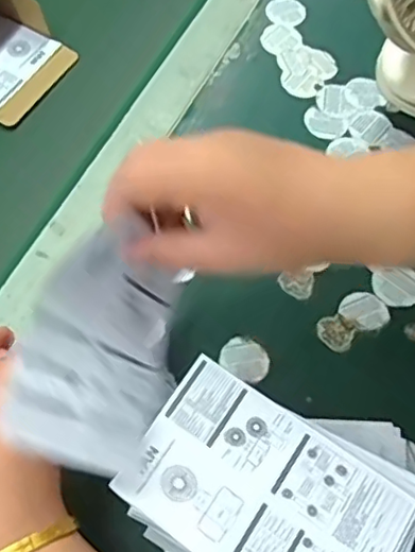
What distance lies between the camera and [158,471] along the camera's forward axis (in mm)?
344

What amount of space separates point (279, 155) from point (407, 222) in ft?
0.231

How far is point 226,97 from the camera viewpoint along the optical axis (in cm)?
50.2

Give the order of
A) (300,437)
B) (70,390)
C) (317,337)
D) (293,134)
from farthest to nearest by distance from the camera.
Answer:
1. (293,134)
2. (317,337)
3. (300,437)
4. (70,390)

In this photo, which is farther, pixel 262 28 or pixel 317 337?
pixel 262 28

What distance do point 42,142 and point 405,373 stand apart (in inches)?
12.50

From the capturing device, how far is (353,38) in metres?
0.528

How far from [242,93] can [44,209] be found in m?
0.182

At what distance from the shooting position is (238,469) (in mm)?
349

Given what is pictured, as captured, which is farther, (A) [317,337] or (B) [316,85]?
(B) [316,85]

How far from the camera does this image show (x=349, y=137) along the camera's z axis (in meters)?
0.495

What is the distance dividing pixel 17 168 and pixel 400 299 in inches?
11.77

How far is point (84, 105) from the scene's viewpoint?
51.3 centimetres

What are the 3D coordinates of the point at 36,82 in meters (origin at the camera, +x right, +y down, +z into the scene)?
(-0.140, -0.158, 0.504)

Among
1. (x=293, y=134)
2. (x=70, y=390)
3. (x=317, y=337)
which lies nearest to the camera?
(x=70, y=390)

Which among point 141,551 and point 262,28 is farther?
point 262,28

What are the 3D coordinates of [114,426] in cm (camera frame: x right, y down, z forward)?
(-5.0, 8.1, 33.4)

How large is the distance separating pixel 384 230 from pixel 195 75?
0.836 feet

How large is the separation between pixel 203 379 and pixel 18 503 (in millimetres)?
121

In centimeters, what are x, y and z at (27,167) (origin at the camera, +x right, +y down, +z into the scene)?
(-14.2, -8.5, 48.2)

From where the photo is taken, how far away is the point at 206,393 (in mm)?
363

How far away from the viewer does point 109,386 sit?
342 mm

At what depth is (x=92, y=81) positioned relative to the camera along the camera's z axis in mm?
521
